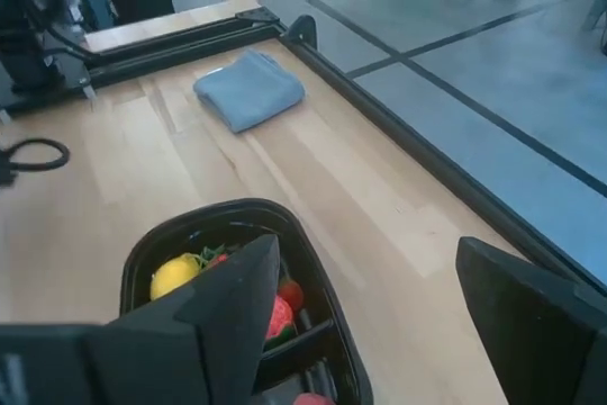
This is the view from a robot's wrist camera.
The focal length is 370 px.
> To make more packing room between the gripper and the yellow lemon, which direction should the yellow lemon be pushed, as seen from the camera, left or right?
left
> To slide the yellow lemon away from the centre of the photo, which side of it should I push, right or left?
right
